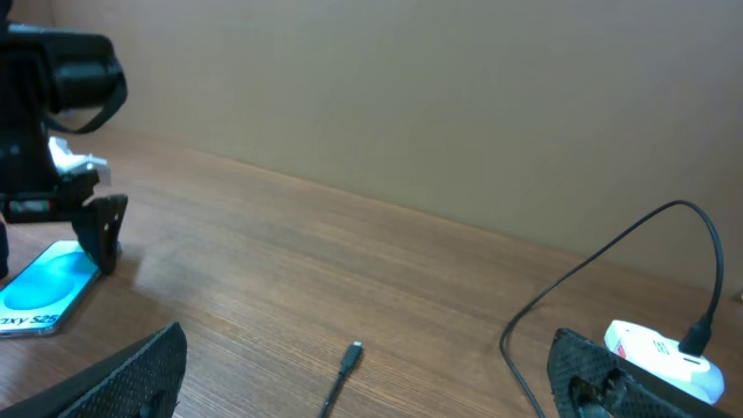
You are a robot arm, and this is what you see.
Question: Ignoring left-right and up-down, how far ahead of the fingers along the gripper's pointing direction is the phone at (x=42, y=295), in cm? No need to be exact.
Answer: 21

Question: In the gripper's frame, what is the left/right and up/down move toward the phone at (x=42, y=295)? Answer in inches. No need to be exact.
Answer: left: 12 and down: 6

